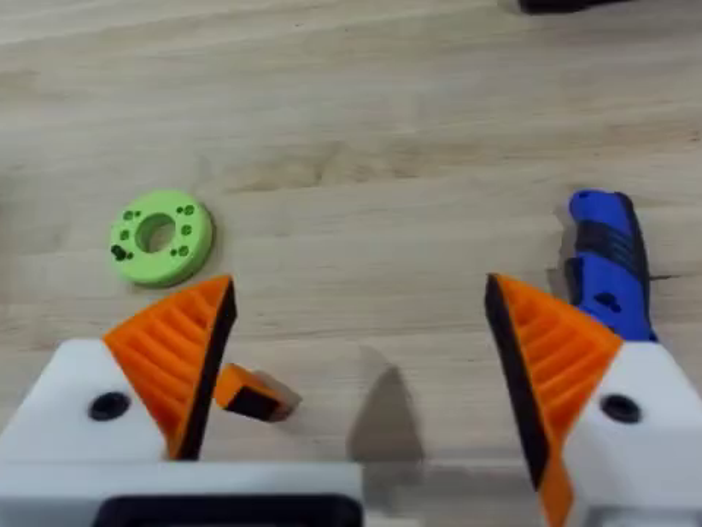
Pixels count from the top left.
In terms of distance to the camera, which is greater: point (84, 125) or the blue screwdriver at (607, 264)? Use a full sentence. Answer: When point (84, 125) and the blue screwdriver at (607, 264) are compared by camera distance, the farther is point (84, 125).
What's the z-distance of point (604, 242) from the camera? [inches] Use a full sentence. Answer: Seen from the camera, point (604, 242) lies at a depth of 14.7 inches.
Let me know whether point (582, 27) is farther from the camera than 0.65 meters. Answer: No
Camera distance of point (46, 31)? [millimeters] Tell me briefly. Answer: Point (46, 31) is at a depth of 613 millimeters.
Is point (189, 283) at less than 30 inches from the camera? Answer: Yes
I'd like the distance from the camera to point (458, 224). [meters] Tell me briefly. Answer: The distance between the lens and point (458, 224) is 0.436 meters.
